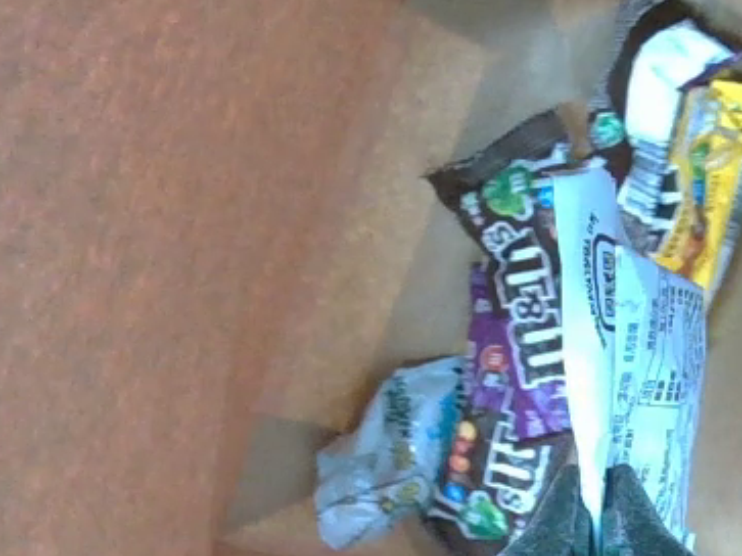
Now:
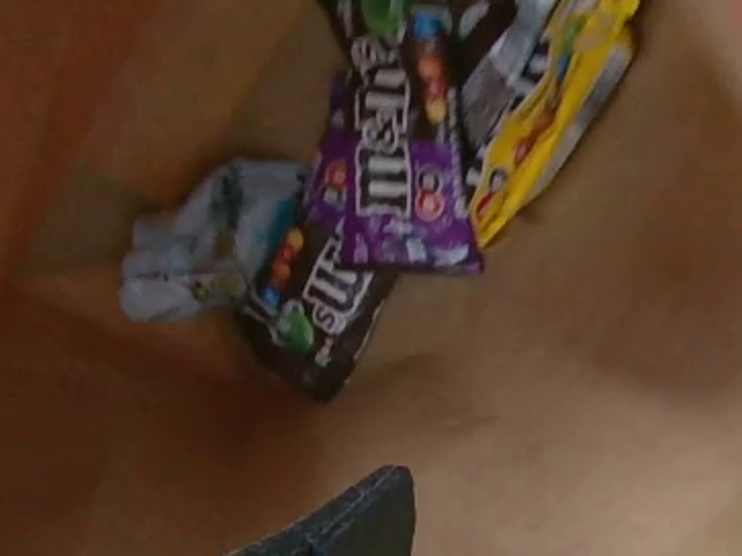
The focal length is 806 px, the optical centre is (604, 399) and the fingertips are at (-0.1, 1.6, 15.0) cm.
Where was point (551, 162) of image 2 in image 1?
[712, 284]
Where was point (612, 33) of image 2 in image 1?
[739, 146]
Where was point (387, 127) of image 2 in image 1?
[534, 300]
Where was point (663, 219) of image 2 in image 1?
out of view
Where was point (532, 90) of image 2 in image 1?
[671, 223]
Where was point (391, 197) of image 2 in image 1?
[553, 364]
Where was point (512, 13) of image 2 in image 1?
[629, 157]
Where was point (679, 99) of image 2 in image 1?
out of view
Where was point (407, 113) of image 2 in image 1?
[551, 281]
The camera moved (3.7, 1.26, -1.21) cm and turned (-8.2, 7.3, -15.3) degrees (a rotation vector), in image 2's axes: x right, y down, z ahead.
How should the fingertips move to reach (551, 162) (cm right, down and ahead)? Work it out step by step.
Same point in image 1: (712, 284)
Lens distortion: small
Without the rotation = (712, 284) rotated by (8.2, -7.3, 15.3) degrees = (654, 186)
Disparity in x = 654 - 551 = 103 px
Pixels from centre = 654 - 604 = 50 px
Depth = (focal length * move right - pixels from centre * move ahead) / disparity = (806 * 3.7 - 50 * (-1.21)) / 103 = (2982.2 - (-60.5)) / 103 = 3042.7 / 103 = 29.5 cm
Right of the camera = (x - centre x) * depth / focal length = (551 - 604) * 29.5 / 806 = -1.9 cm
Down from the camera = (y - centre y) * depth / focal length = (162 - 399) * 29.5 / 806 = -8.7 cm
From the fingertips = (right, down, depth) - fingertips = (-1.9, -8.7, 29.5) - (-0.1, 1.6, 15.0) = (-1.8, -10.3, 14.5) cm
Would closing now pinch that exact spot? no
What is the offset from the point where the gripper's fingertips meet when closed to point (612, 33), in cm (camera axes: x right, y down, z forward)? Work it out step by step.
Same point in image 1: (739, 146)
Lens distortion: small
Without the rotation = (739, 146) rotated by (8.2, -7.3, 15.3) degrees = (720, 53)
Disparity in x = 720 - 612 = 108 px
Pixels from centre = 720 - 604 = 116 px
Depth = (focal length * move right - pixels from centre * move ahead) / disparity = (806 * 3.7 - 116 * (-1.21)) / 108 = (2982.2 - (-140.36)) / 108 = 3122.56 / 108 = 28.9 cm
Right of the camera = (x - centre x) * depth / focal length = (612 - 604) * 28.9 / 806 = 0.3 cm
Down from the camera = (y - centre y) * depth / focal length = (33 - 399) * 28.9 / 806 = -13.1 cm
From the fingertips = (right, down, depth) - fingertips = (0.3, -13.1, 28.9) - (-0.1, 1.6, 15.0) = (0.4, -14.7, 13.9) cm
Would closing now pinch that exact spot? no
